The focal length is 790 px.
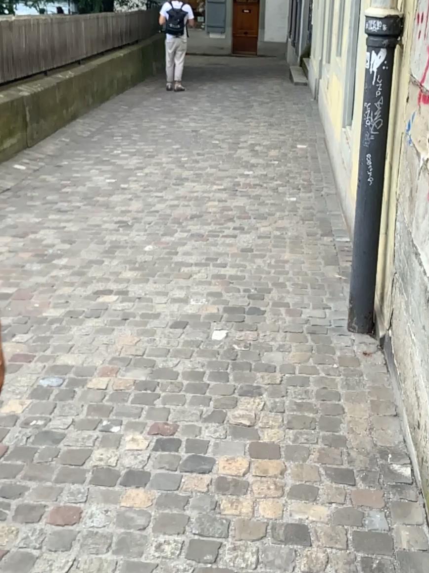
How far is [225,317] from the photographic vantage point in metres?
3.64

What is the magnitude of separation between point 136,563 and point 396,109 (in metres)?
1.83

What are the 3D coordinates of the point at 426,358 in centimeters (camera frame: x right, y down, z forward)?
(64, 22, 243)

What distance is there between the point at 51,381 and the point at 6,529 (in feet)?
2.94

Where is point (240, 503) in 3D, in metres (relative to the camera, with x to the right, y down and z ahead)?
(0.08, 0.62, 2.34)

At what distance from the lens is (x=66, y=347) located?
3356 millimetres

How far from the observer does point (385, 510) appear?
91.2 inches

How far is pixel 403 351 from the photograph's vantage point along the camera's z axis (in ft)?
9.00

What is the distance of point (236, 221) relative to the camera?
4959mm

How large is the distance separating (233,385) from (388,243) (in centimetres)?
80

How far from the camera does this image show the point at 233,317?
3.64 metres

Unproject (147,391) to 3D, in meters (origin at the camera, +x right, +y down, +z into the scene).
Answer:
(-0.25, 0.39, 2.98)

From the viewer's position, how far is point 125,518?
227cm

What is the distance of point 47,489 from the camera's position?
2396 millimetres

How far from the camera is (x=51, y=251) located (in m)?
4.43
